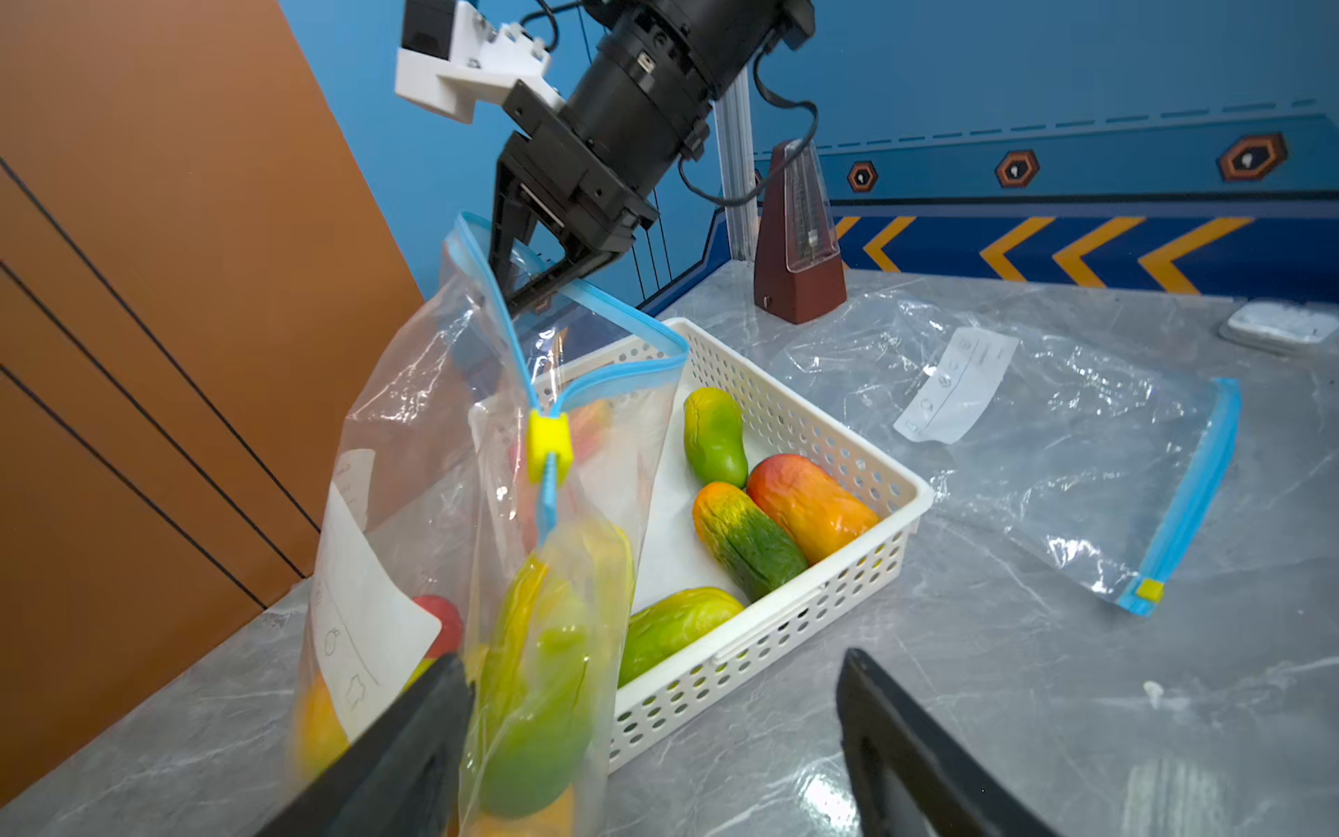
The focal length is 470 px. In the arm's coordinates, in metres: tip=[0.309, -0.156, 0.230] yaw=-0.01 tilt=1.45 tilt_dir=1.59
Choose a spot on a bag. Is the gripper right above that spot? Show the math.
Bag: pixel (1071, 448)
Going straight down, the gripper lands: below the picture
Gap right in the picture ≈ 0.301 m
Gap up in the picture ≈ 0.249 m
Picture right, in the arm's axes = (cos(yaw), sin(yaw)) = (cos(-0.01), sin(-0.01)) = (1.000, -0.010)
Picture up, in the arm's axes = (-sin(yaw), cos(yaw)) = (0.010, 1.000)
Move = gap right · picture right + gap up · picture up = 0.301 · (1.000, -0.010) + 0.249 · (0.010, 1.000) = (0.303, 0.246) m
Target = tip + move = (0.309, -0.156) + (0.303, 0.246) = (0.612, 0.090) m
Length of the move = √(0.303² + 0.246²) = 0.390 m
Lined up (within 0.02 m)? 0.390 ≥ 0.02, so no
